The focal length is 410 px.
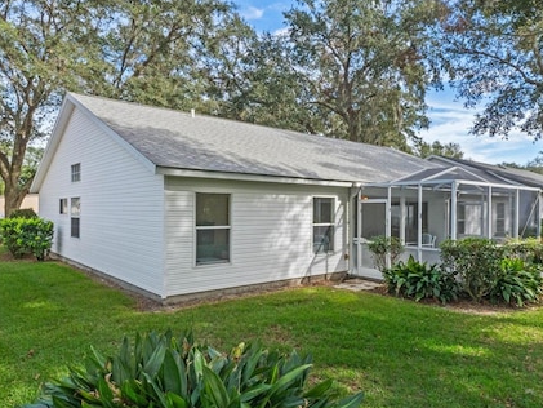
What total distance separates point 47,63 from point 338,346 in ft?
65.9

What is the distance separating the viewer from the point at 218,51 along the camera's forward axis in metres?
23.9

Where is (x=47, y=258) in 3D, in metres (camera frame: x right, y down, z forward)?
(-7.55, 1.86, 13.91)

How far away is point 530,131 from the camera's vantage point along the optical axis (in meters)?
18.3

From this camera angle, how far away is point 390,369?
15.2 feet

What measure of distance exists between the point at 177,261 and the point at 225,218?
1.36 metres

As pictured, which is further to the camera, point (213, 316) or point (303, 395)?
point (213, 316)

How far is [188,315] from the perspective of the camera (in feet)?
22.7

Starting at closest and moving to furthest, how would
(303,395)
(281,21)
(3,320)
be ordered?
1. (303,395)
2. (3,320)
3. (281,21)

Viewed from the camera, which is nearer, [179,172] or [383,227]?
[179,172]

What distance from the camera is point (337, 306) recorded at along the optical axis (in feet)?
24.5

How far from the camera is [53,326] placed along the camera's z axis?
21.0ft

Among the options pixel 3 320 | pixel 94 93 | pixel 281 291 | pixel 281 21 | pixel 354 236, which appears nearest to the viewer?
pixel 3 320

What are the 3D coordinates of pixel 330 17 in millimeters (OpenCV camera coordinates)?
(3366, -10496, 23234)

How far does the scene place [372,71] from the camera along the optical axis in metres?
23.4

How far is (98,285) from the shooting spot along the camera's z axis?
9.32 meters

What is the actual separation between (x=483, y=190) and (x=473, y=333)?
6.87m

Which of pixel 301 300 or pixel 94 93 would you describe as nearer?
pixel 301 300

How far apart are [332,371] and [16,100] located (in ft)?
76.3

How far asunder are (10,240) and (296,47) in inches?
724

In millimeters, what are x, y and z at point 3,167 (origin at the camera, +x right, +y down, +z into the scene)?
(-14632, -1996, 22649)

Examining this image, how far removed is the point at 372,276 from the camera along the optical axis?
1048 cm

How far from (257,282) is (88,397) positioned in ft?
21.9
